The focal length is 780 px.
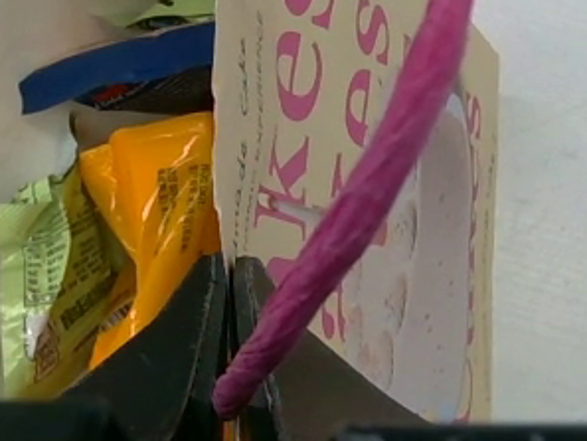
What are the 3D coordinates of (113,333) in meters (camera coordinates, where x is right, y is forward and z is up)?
(-0.064, 0.274, -0.040)

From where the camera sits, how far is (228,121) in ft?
0.461

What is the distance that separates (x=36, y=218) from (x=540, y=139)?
0.270 meters

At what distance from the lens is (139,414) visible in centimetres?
7.6

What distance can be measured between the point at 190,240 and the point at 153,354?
0.169m

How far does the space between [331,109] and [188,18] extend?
116 millimetres

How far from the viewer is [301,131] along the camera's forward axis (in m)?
0.168

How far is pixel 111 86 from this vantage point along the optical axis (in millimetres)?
255

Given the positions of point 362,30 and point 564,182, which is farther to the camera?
point 564,182

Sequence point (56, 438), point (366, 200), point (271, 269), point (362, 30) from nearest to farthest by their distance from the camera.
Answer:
point (56, 438)
point (366, 200)
point (271, 269)
point (362, 30)

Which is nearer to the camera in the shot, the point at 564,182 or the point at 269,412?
the point at 269,412

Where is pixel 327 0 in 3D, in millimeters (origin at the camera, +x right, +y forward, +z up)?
(8, 183, 52)

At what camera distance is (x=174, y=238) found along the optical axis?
0.851ft

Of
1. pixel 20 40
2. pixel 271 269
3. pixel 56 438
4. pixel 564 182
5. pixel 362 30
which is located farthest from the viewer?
pixel 564 182

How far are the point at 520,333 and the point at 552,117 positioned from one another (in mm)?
114

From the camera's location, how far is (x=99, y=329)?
0.941ft

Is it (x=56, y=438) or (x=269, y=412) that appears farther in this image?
(x=269, y=412)

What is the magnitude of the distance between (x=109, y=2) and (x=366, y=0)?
130mm

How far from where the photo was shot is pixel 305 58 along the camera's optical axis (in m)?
0.171

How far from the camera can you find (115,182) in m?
0.280

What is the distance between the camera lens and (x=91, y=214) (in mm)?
286

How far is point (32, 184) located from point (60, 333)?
54mm

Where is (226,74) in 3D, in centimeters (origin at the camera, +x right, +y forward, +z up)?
(-1.2, 14.0, 2.7)
